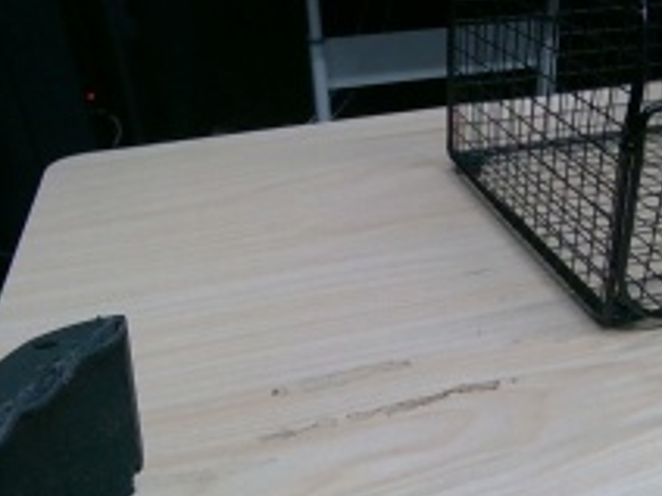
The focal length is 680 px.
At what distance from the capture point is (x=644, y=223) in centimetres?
35.6

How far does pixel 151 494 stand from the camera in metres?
0.228

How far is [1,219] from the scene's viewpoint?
151.5 cm

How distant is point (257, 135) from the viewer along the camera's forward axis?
0.536m

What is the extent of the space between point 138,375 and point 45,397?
22.4 cm

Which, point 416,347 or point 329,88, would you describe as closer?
point 416,347

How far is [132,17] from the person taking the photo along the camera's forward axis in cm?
170.3

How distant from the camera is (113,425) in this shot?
0.277 ft

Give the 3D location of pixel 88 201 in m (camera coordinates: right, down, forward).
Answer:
(-0.153, -0.029, 0.455)

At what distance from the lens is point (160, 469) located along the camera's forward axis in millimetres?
238

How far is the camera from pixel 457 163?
0.440 m

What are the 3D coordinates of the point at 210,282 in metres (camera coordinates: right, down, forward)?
(-0.059, 0.018, 0.348)

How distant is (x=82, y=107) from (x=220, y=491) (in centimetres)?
142.4

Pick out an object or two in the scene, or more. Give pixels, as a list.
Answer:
- basket (616, 154)

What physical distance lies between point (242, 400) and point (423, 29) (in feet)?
7.506

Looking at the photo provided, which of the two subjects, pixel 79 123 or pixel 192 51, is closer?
pixel 79 123

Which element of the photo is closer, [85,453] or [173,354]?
[85,453]

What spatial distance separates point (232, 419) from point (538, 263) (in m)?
0.170
